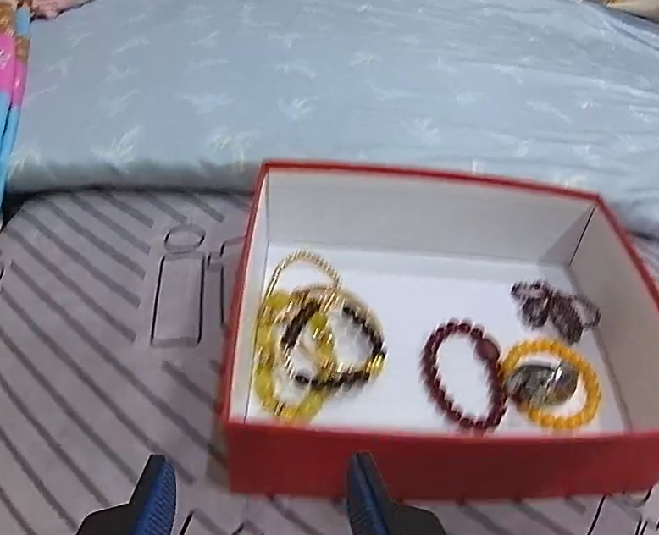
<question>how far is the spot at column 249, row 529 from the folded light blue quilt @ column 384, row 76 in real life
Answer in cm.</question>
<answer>43.6</answer>
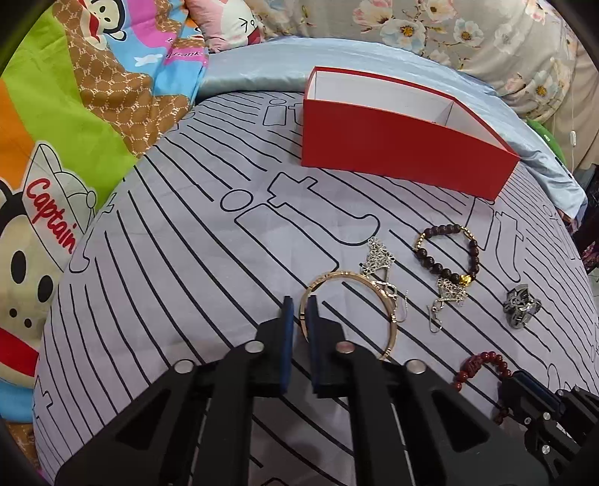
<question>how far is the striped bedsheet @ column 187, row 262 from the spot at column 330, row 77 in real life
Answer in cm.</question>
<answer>30.6</answer>
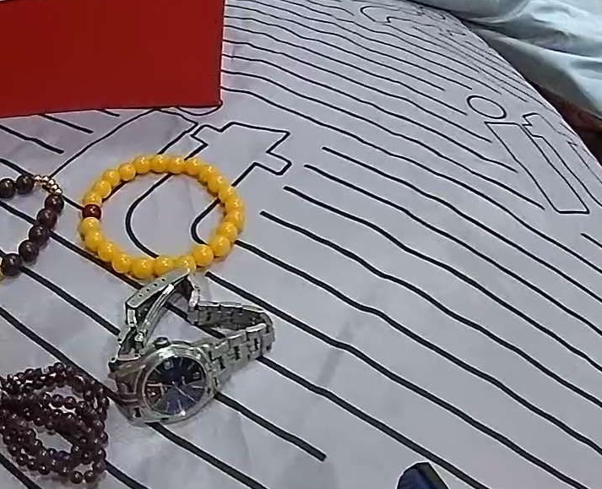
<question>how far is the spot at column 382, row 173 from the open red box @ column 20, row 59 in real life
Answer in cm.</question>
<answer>17.4</answer>
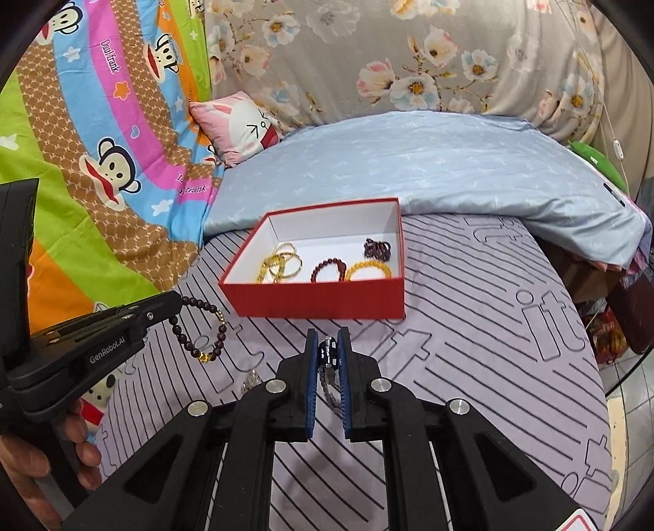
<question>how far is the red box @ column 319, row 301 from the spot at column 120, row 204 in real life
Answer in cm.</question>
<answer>52.8</answer>
